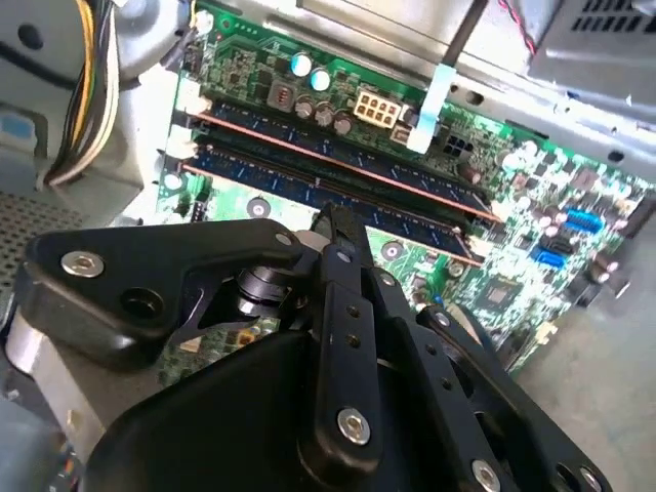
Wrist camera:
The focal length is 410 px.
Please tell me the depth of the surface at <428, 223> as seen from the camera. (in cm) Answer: Somewhere near 19.8 centimeters.
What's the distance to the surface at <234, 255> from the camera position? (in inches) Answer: Its depth is about 3.6 inches.
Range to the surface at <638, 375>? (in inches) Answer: Estimated at 7.8 inches.
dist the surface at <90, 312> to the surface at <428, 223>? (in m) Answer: Close to 0.163 meters.
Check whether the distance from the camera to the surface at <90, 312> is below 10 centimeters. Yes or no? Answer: yes
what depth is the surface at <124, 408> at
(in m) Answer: It's 0.061 meters away.
